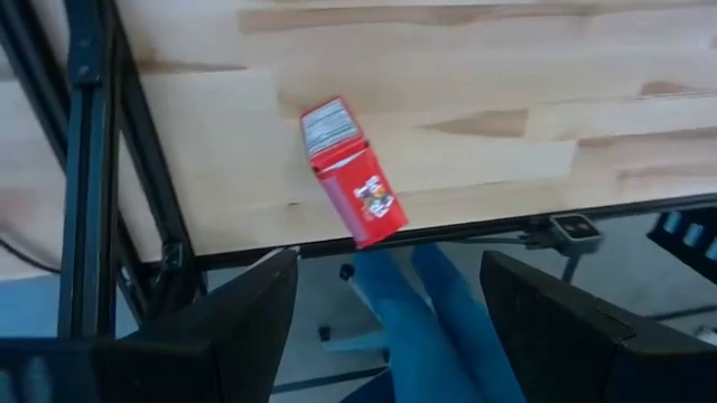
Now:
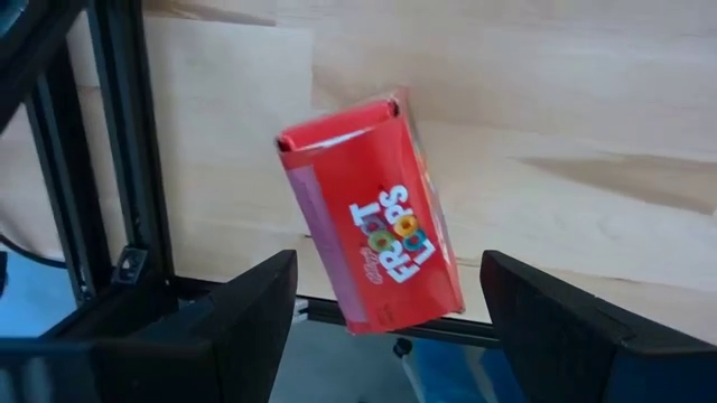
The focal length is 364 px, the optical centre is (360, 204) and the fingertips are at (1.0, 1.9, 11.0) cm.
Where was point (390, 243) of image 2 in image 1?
[374, 201]
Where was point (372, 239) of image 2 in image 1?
[366, 201]
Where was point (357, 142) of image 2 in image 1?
[353, 162]
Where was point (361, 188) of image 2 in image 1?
[358, 181]
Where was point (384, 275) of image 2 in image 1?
[373, 216]
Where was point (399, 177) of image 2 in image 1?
[373, 172]
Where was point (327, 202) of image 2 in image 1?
[343, 190]
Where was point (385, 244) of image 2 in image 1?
[372, 202]
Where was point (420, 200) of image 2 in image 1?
[383, 179]
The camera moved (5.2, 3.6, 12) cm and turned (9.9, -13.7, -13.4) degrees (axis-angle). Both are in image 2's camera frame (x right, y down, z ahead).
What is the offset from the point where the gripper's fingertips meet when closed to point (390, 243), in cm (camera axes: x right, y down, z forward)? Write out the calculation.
In image 1: (374, 201)
Lens distortion: small
With the camera's turn undone = (374, 201) rotated by (-9.9, 13.7, 13.4) degrees = (457, 279)
Shift in x = 457 - 390 = 67 px
Pixels from centre = 457 - 360 = 97 px
Depth = (focal length × move right - pixels from centre × move ahead) / shift = (364 × 5.2 - 97 × 12) / 67 = (1892.8 - 1164) / 67 = 728.8 / 67 = 10.9 cm
Right of the camera = (x - centre x) × depth / focal length = (390 - 360) × 10.9 / 364 = 0.9 cm
Down from the camera = (y - centre y) × depth / focal length = (243 - 204) × 10.9 / 364 = 1.2 cm
Offset = (right, down, depth) - fingertips = (0.9, 1.2, 10.9) - (1.0, 1.9, 11.0) = (-0.1, -0.7, -0.1) cm
Would closing now pinch that exact spot? yes
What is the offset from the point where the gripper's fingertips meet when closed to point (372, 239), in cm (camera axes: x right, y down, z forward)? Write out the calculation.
In image 1: (366, 201)
Lens distortion: small
With the camera's turn undone = (366, 201) rotated by (-9.9, 13.7, 13.4) degrees = (448, 277)
Shift in x = 448 - 372 = 76 px
Pixels from centre = 448 - 360 = 88 px
Depth = (focal length × move right - pixels from centre × move ahead) / shift = (364 × 5.2 - 88 × 12) / 76 = (1892.8 - 1056) / 76 = 836.8 / 76 = 11.0 cm
Right of the camera = (x - centre x) × depth / focal length = (372 - 360) × 11.0 / 364 = 0.4 cm
Down from the camera = (y - centre y) × depth / focal length = (239 - 204) × 11.0 / 364 = 1.1 cm
Offset = (right, down, depth) - fingertips = (0.4, 1.1, 11.0) - (1.0, 1.9, 11.0) = (-0.6, -0.8, 0.0) cm
Would closing now pinch that exact spot? yes
